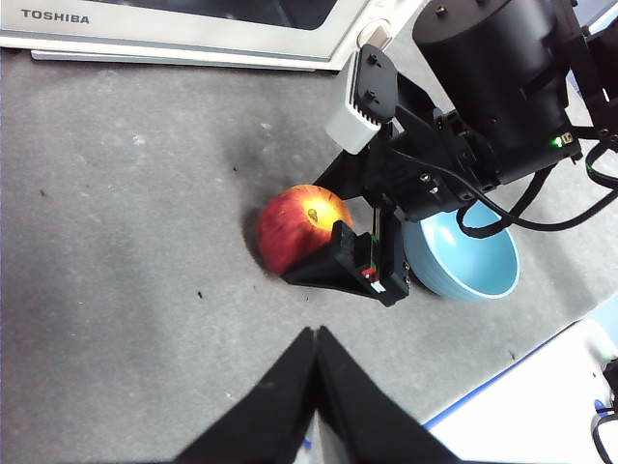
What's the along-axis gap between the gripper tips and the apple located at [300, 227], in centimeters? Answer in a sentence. Along the tool axis, the apple located at [300, 227] sits beyond the tool tip by 19.2 cm.
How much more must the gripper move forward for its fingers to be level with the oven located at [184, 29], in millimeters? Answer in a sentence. Depth-wise, along the approach, the oven located at [184, 29] lies in front of the fingers by 291 mm.
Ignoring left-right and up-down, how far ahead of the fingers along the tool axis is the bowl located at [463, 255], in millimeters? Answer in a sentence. Moving straight along its axis, the tool tip reaches the level of the bowl located at [463, 255] after 322 mm.
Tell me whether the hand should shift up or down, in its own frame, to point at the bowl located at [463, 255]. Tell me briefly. It's down in the gripper's frame.
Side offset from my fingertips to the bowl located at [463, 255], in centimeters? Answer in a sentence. Relative to the jaws, the side-to-side position of the bowl located at [463, 255] is 15.5 cm right.
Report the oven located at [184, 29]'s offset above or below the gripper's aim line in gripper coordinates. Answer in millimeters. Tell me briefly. You'd move 100 mm up.
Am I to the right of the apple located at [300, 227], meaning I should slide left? Yes
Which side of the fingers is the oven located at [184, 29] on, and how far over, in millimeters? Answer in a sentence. To be in line with the oven located at [184, 29], the fingertips should slide 108 mm left.
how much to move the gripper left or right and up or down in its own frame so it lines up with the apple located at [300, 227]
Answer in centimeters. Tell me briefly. Move the gripper 1.2 cm left and 3.7 cm down.
